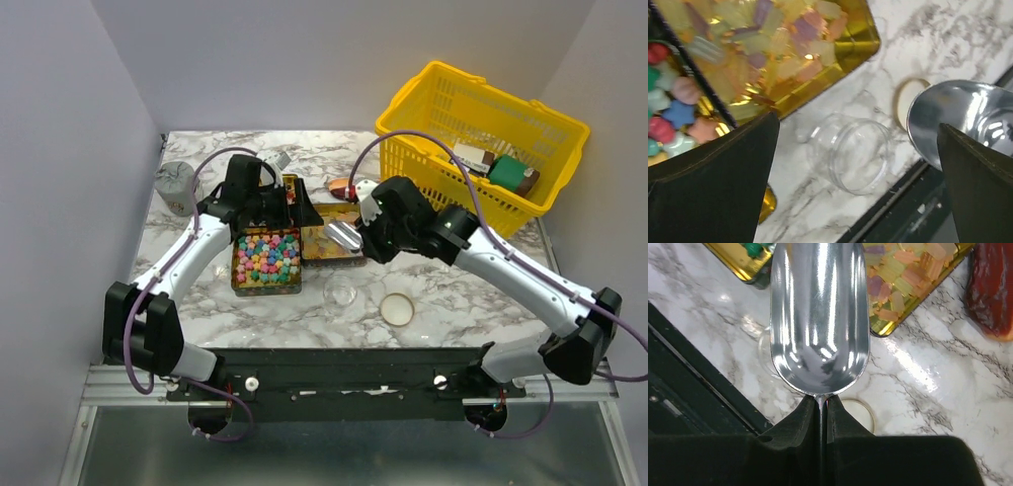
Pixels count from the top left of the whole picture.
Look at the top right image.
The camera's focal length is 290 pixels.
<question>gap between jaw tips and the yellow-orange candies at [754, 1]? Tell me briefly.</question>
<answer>About 18.3 cm from the yellow-orange candies at [754, 1].</answer>
